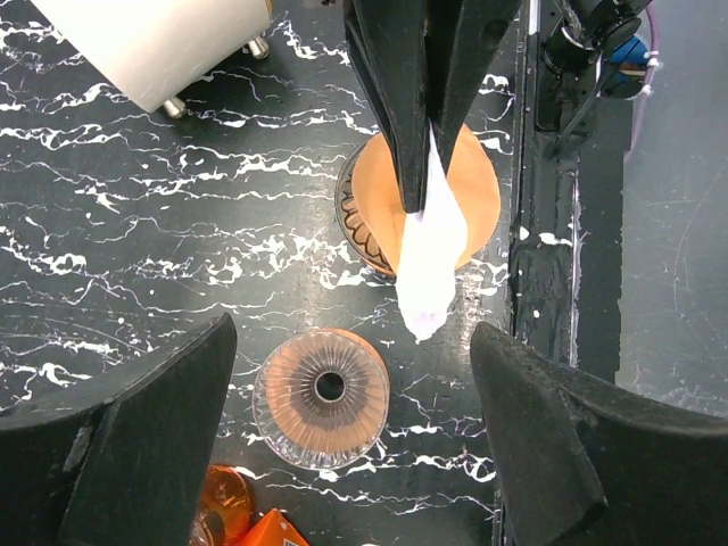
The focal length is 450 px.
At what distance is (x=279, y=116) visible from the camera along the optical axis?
0.545 metres

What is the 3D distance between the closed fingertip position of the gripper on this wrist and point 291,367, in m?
0.229

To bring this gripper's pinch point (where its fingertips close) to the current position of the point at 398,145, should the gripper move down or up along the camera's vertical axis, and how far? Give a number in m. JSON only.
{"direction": "up", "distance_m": 0.068}

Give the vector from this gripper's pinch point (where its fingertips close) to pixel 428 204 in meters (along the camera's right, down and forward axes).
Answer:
(0.032, -0.049, 0.037)

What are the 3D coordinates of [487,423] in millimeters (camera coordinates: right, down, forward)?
(38, 43, 129)

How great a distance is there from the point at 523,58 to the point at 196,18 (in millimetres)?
383

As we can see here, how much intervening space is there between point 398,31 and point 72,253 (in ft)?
1.767

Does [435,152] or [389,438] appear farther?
[389,438]

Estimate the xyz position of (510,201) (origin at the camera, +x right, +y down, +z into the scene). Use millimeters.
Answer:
(182, -87, 525)

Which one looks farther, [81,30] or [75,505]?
[81,30]

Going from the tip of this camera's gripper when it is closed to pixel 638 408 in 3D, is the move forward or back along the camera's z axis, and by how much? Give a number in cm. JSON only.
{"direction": "back", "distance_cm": 7.1}

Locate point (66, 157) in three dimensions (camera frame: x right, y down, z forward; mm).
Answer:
(-359, -147, 548)

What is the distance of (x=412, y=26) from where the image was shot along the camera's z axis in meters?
0.129

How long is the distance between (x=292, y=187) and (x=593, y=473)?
0.496 m

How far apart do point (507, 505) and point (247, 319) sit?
0.437 m

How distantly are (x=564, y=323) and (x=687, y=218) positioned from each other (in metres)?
0.194

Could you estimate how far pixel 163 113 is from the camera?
1.806 feet

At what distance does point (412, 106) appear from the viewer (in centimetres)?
15.2

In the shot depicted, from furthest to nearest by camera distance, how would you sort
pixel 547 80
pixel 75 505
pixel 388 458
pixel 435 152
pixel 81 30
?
pixel 547 80
pixel 388 458
pixel 81 30
pixel 435 152
pixel 75 505

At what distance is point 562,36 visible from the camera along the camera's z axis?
0.485 m

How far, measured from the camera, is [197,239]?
53.0 cm

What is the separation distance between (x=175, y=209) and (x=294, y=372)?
0.286 metres

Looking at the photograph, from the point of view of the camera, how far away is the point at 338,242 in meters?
0.524

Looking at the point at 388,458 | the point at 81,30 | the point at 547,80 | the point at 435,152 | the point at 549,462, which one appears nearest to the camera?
the point at 549,462

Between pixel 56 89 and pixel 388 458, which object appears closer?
pixel 388 458

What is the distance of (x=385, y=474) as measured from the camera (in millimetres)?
492

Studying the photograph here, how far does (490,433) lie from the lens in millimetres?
127
